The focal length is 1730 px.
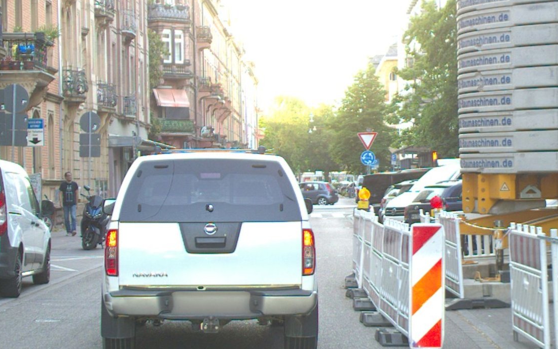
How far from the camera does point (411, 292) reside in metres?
17.0

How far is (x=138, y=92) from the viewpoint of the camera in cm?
7215

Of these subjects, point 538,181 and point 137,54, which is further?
point 137,54

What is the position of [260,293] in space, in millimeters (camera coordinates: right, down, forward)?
(-145, 949, 13910)

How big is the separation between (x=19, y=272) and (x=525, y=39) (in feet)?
23.4

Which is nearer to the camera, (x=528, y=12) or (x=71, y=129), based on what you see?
(x=528, y=12)

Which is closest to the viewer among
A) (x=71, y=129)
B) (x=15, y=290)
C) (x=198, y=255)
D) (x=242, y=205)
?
(x=198, y=255)

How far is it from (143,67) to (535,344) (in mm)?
60148

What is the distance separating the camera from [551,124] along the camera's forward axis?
2216cm

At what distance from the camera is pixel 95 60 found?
194 feet

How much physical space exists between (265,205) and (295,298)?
5.87ft

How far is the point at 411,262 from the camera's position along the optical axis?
54.7 ft

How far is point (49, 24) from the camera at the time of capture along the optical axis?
51.3 m

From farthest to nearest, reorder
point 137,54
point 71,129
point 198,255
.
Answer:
point 137,54, point 71,129, point 198,255

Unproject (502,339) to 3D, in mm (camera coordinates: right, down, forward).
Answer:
(2209, 1609, 16974)

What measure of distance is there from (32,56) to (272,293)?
1206 inches

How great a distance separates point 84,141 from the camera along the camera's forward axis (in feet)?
188

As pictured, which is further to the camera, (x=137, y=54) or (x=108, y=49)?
(x=137, y=54)

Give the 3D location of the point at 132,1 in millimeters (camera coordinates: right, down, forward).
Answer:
(-6088, -7105, 71879)

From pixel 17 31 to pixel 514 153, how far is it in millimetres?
19951

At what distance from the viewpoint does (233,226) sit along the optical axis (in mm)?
13837

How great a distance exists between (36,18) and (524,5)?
2804cm

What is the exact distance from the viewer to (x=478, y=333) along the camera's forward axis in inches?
697
